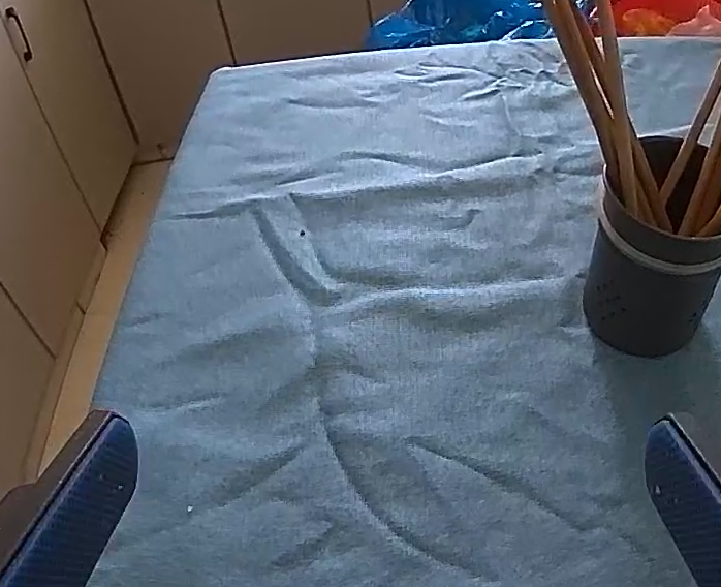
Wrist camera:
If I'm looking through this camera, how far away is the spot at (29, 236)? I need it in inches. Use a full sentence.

From where the picture was taken, the spot at (29, 236) is about 47.2 inches away.

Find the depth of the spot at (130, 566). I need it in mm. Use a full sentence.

In this image, the depth of the spot at (130, 566) is roughly 292 millimetres.

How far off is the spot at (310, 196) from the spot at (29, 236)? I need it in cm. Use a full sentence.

Measured in 3D, the distance from the spot at (29, 236) to the spot at (310, 196) is 98.6 centimetres.

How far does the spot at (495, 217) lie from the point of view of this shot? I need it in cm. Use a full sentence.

Measured from the camera, the spot at (495, 217) is 43.0 centimetres away.

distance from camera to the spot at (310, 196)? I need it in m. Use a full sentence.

The range from the camera to the spot at (310, 196) is 0.465 metres.

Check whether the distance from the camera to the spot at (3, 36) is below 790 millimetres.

no

